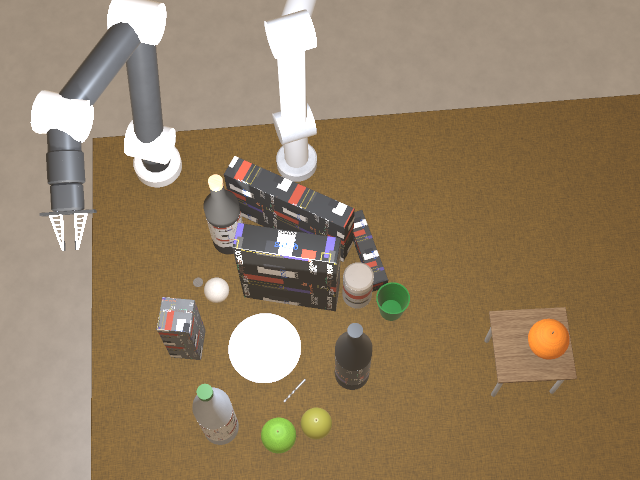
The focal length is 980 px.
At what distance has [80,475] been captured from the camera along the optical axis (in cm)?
266.7

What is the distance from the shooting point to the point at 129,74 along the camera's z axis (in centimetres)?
205.6

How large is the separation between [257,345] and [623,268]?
2.796 feet

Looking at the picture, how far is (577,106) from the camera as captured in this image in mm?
2417

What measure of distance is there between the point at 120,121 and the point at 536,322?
1640mm

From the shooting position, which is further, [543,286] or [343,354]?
[543,286]

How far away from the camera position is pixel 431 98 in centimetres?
312.8

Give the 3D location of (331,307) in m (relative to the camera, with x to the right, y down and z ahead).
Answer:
(0.026, 0.151, 2.191)

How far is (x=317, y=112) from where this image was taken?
10.208ft

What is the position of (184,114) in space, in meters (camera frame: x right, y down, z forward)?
(-0.429, -0.398, 3.113)

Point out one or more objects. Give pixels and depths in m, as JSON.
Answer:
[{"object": "bottle", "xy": [353, 358], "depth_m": 1.952}, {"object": "box", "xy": [288, 266], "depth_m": 2.004}]

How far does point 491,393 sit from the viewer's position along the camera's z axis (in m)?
2.13

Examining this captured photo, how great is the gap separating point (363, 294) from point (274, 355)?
0.24 m

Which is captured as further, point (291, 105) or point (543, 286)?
point (543, 286)

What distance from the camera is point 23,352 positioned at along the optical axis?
2.81 metres

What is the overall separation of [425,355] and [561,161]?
1.946ft

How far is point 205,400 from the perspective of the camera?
1.83m

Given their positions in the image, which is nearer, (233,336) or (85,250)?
(233,336)
